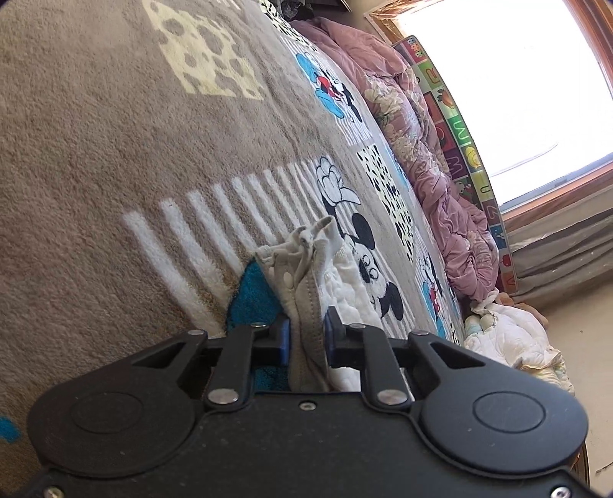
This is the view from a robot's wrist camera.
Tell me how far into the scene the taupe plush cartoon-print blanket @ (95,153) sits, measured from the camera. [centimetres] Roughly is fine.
11 cm.

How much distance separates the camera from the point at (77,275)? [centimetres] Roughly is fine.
9 cm.

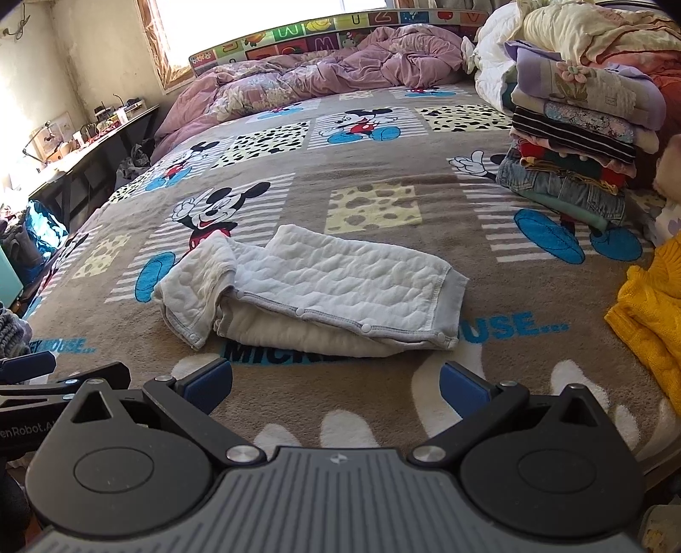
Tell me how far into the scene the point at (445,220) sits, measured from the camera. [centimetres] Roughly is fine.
43 cm.

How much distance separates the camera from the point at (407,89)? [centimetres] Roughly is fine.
114 cm.

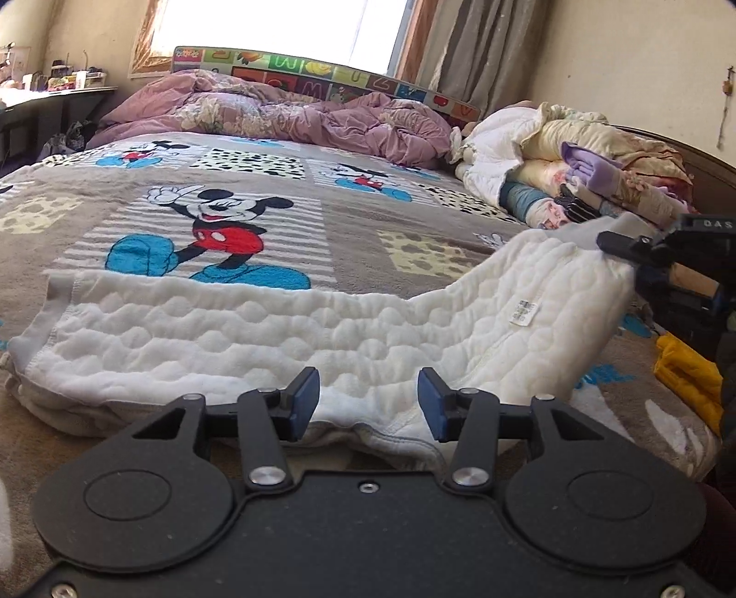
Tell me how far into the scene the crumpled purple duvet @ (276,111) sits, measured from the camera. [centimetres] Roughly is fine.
128 cm.

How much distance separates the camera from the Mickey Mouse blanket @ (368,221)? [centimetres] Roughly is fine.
54 cm.

